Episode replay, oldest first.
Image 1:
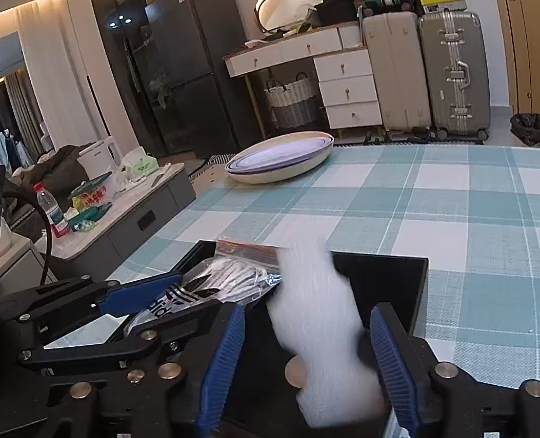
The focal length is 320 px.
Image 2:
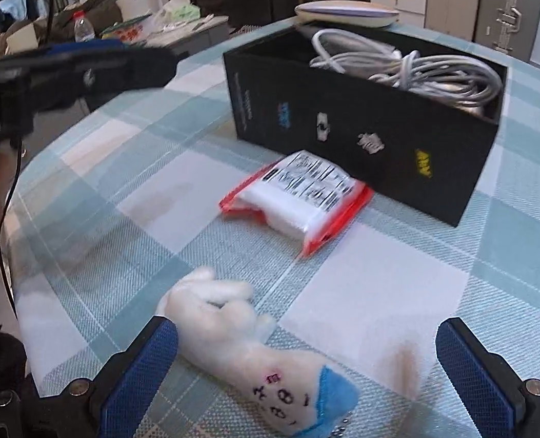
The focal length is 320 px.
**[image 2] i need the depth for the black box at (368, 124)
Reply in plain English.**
It's about 0.16 metres away.

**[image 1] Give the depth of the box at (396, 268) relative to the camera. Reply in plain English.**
The camera is 0.17 metres from the box at (396, 268).

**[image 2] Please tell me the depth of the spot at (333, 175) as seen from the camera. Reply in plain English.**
I'd estimate 0.17 metres.

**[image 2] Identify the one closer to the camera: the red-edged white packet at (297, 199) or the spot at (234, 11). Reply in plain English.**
The red-edged white packet at (297, 199) is the nearer one.

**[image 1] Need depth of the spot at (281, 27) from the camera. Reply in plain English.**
The camera is 1.98 metres from the spot at (281, 27).

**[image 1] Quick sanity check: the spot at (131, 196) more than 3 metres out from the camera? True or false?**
False.

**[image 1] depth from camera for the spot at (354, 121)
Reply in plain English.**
I'd say 1.85 metres.

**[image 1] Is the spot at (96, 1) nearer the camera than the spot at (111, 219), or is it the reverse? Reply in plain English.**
That's the spot at (111, 219).

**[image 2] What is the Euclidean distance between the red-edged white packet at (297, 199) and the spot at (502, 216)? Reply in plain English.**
My estimate is 0.14 metres.

